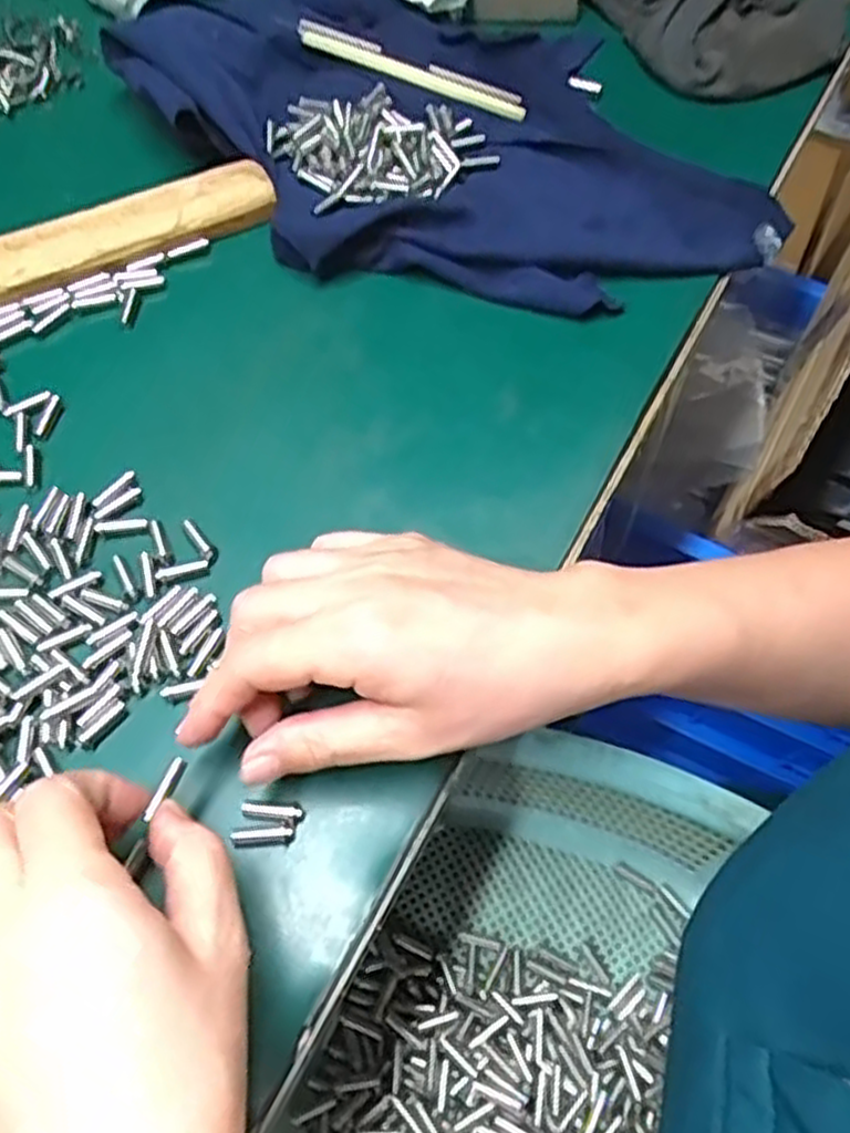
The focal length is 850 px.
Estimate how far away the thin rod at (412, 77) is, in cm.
45.8
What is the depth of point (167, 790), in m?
0.271
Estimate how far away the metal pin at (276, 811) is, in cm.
29.8
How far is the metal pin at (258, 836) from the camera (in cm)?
29.4
